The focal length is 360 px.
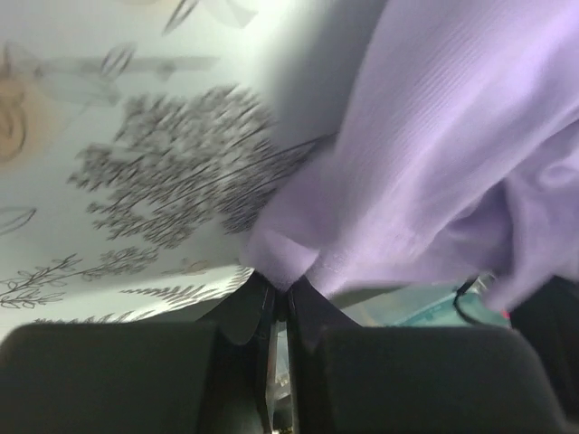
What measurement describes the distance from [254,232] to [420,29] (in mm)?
75

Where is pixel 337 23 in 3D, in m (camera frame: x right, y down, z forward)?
(0.011, -0.038, 0.069)

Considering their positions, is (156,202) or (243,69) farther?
(156,202)

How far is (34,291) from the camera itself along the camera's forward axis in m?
0.10

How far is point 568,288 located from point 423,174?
12.9 cm

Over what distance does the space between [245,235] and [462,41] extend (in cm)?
8.6

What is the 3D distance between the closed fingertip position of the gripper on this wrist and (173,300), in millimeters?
48

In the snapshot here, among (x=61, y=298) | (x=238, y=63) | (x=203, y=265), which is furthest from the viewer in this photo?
(x=203, y=265)

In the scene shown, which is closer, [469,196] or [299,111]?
[299,111]

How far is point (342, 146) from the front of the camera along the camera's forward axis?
0.10 metres

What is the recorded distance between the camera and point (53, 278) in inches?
4.02

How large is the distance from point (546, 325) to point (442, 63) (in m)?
0.17

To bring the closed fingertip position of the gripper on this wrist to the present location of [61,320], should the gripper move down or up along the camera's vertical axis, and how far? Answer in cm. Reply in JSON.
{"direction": "down", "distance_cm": 1.8}

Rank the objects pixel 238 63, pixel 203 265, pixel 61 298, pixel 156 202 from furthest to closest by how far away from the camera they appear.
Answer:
pixel 203 265, pixel 61 298, pixel 156 202, pixel 238 63

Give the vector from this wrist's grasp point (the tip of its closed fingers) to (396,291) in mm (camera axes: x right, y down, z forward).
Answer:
(118, 55, 211)

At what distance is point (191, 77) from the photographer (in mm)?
66

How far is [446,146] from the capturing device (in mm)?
101

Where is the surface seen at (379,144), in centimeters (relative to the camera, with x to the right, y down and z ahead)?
(2.5, -1.9, 9.0)

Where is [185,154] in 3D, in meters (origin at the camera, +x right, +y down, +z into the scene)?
(-0.023, -0.015, 0.082)

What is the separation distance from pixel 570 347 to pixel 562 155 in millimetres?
110

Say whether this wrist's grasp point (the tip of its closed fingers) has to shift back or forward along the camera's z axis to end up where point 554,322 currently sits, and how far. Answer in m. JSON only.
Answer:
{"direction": "forward", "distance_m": 0.031}

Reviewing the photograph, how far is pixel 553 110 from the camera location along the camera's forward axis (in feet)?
0.33

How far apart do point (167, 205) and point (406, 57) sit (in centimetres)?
6.8

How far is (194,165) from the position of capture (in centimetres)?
8.6

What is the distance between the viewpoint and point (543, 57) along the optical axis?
0.09 meters

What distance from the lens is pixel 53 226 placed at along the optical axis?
0.08 m
